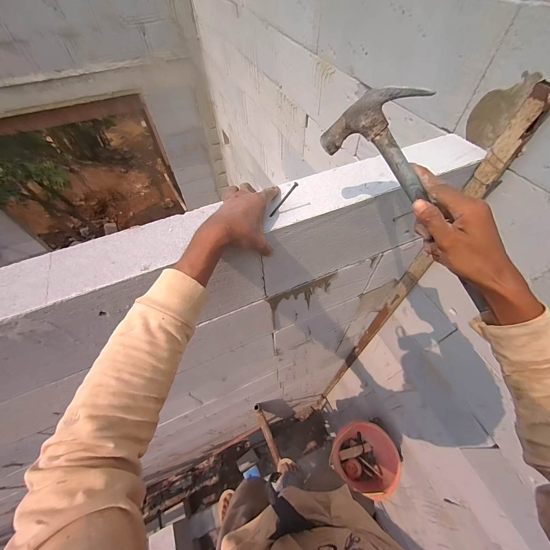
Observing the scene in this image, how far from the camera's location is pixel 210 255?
0.989 ft

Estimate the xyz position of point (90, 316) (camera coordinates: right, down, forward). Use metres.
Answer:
(-0.275, 0.062, 0.377)

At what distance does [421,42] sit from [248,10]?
48.57 inches

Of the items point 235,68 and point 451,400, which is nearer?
point 451,400

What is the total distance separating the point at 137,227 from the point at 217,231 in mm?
181

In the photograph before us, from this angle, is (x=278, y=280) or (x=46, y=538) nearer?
(x=46, y=538)

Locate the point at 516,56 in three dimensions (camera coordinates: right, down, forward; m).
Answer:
(0.405, -0.368, 0.424)

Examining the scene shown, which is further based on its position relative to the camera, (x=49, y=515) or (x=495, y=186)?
(x=495, y=186)

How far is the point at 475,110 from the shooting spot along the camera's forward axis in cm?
50.4

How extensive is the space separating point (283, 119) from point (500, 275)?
4.489 feet

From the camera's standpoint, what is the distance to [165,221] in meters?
0.410

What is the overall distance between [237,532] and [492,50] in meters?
1.002

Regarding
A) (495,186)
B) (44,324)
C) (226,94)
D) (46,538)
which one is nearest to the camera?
(46,538)

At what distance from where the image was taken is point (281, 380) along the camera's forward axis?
4.324 ft

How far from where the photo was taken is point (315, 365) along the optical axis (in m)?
1.377

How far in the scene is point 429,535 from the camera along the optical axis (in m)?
1.446

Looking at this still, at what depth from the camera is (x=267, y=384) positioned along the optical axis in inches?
54.77

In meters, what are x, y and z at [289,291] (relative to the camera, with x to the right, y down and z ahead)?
(0.032, 0.037, 0.573)

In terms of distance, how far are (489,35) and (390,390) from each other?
4.202ft

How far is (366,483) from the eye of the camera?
127.0 cm

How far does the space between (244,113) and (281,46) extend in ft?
2.933

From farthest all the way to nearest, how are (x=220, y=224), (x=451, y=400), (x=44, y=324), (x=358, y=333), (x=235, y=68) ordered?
(x=235, y=68)
(x=358, y=333)
(x=451, y=400)
(x=44, y=324)
(x=220, y=224)

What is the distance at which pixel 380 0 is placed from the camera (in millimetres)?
616
